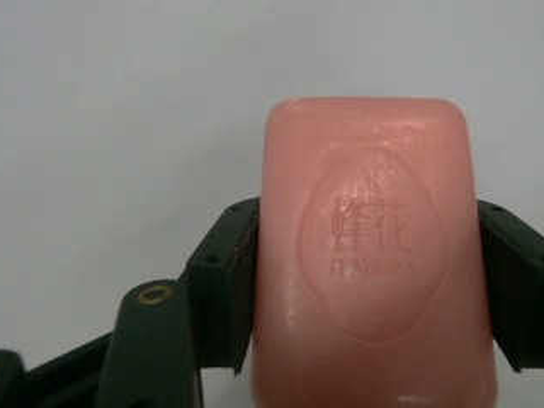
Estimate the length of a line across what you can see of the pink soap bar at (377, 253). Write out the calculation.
True size ≈ 4.9 cm
Endpoints: (259, 253), (480, 253)
Size in the image = 480 − 259 = 221 px
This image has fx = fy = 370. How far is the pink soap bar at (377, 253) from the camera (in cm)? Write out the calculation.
Depth = focal length × true size ÷ size in the image = 370 × 4.9 ÷ 221 = 8.2 cm
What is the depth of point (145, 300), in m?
0.07
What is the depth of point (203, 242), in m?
0.08
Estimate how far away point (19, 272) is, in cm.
13.4
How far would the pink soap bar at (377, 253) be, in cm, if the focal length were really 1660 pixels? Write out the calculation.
Depth = focal length × true size ÷ size in the image = 1660 × 4.9 ÷ 221 = 36.8 cm
